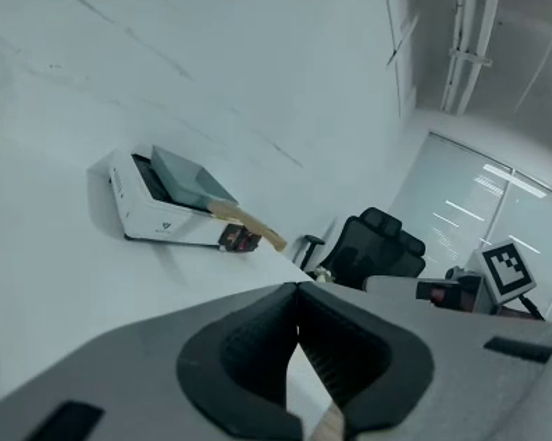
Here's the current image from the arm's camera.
> How far is the point at 392,221 from where the picture was taken? Give it in cm. Number only.
153.6
> I need to know if the point at 118,103 is closer than 20 centimeters to the camera.
no
> Estimate the distance that separates the point at 223,174 and the point at 118,103. Give it in cm. Number only.
38.7
